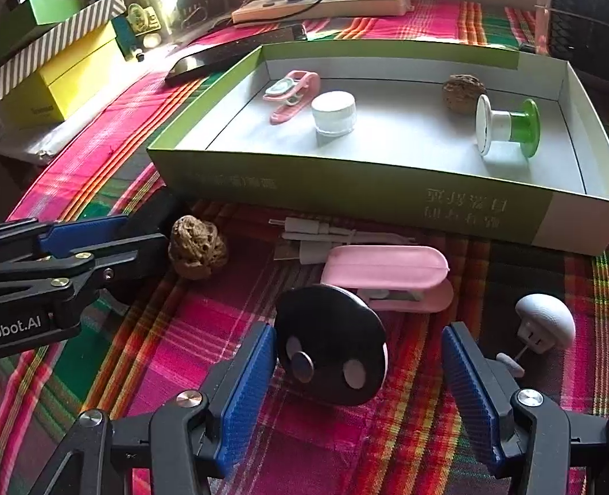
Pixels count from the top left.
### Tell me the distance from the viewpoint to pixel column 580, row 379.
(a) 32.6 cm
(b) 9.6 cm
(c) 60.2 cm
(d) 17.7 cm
b

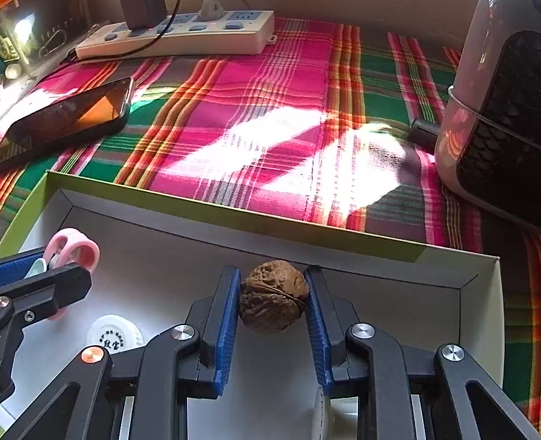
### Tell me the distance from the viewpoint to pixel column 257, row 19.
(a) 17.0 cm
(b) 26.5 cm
b

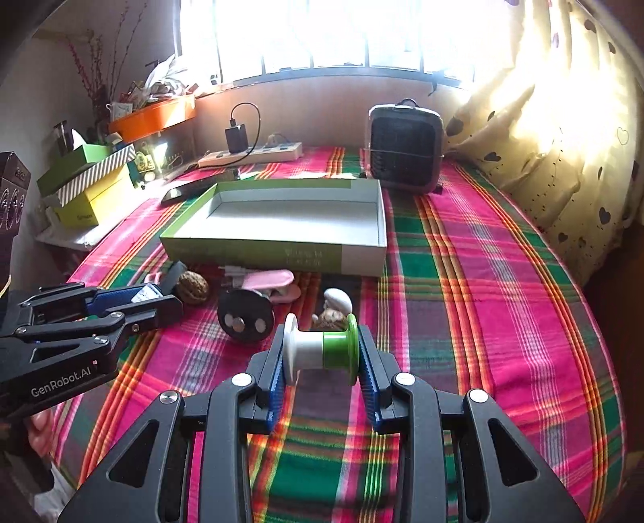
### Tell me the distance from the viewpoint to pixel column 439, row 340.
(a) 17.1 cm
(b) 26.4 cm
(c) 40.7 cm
a

